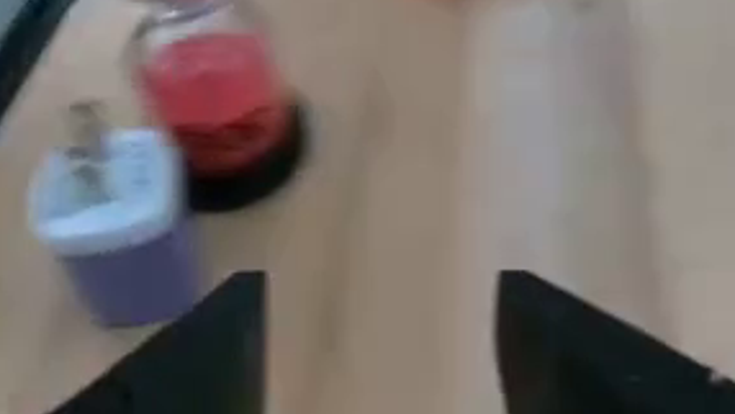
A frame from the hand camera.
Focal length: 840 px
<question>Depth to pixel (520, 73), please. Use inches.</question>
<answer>Maybe 9.1 in.</answer>
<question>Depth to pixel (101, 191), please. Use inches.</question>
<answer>Maybe 6.9 in.</answer>
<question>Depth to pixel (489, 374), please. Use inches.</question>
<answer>Maybe 6.8 in.</answer>
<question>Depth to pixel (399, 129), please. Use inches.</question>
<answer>Maybe 8.8 in.</answer>
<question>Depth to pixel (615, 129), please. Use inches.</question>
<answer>Maybe 8.4 in.</answer>
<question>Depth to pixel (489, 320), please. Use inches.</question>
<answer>Maybe 7.1 in.</answer>
